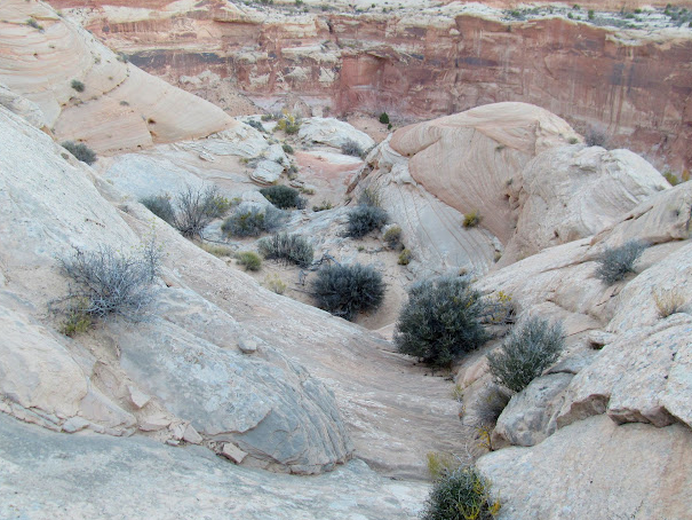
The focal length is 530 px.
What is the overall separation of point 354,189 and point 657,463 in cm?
1488

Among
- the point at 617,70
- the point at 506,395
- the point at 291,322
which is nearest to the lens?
the point at 506,395

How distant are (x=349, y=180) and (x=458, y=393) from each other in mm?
15108

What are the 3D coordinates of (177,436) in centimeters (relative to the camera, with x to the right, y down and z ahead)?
(-108, 113, 340)

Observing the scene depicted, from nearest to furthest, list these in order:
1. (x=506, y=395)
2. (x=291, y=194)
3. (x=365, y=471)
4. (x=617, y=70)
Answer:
(x=365, y=471) → (x=506, y=395) → (x=291, y=194) → (x=617, y=70)

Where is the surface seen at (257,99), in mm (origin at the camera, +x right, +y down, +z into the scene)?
(-5618, -10239, 33819)

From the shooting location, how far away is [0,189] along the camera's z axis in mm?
4251

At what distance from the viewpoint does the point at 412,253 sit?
13.1 m

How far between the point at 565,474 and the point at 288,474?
1.82 m

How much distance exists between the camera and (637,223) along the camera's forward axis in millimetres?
6987

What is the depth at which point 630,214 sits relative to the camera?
742 centimetres

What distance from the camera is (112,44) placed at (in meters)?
28.6

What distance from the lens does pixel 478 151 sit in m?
13.4

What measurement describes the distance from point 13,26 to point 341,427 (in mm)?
19135

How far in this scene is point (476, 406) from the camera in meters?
5.31

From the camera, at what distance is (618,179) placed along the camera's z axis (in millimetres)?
9682

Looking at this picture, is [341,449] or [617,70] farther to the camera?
[617,70]

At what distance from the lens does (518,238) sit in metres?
11.1

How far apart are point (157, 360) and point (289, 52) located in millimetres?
33494

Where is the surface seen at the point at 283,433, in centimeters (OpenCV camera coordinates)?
(-44, 122, 375)

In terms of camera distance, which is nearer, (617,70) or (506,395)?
(506,395)

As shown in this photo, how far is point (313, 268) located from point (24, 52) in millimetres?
13141

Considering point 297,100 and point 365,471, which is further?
point 297,100
